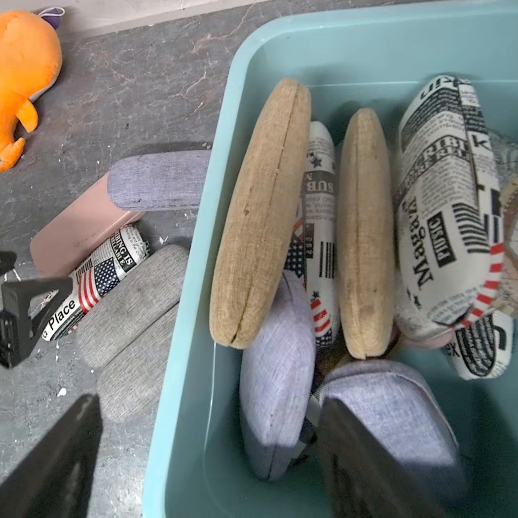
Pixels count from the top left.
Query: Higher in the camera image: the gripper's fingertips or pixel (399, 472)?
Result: The gripper's fingertips are higher in the camera image.
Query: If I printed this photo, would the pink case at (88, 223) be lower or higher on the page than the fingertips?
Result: In the photo, the pink case at (88, 223) appears higher than the fingertips.
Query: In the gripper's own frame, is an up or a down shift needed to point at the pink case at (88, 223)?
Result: You'd move down.
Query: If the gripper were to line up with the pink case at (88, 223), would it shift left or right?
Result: For the pink case at (88, 223), it's left.
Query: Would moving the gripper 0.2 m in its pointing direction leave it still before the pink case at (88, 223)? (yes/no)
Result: yes
